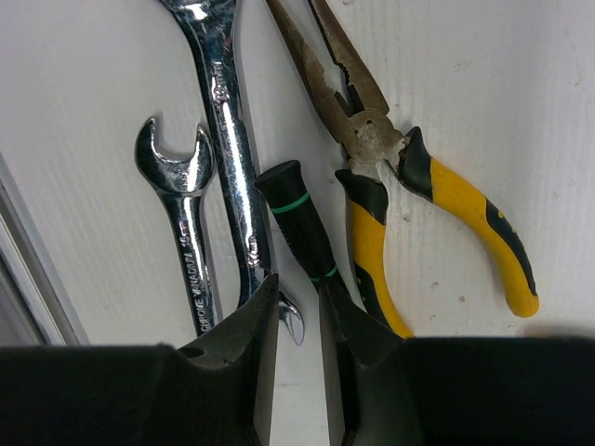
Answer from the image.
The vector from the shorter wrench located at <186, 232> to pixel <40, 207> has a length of 6.4 centimetres.
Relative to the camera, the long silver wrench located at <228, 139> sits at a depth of 13.9 centimetres.
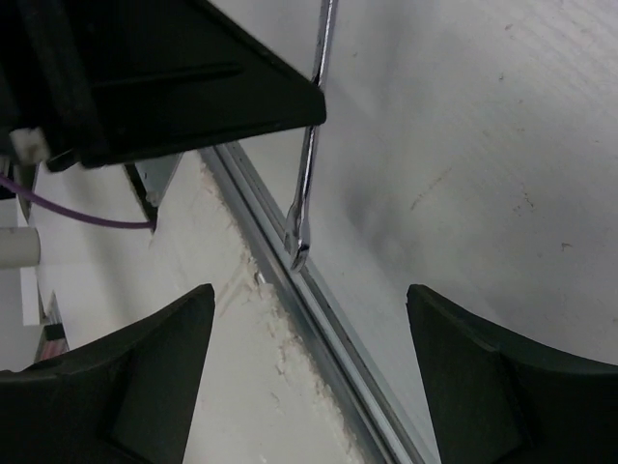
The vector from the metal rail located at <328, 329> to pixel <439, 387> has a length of 12.8 centimetres.
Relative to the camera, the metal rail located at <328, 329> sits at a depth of 23.5 centimetres.
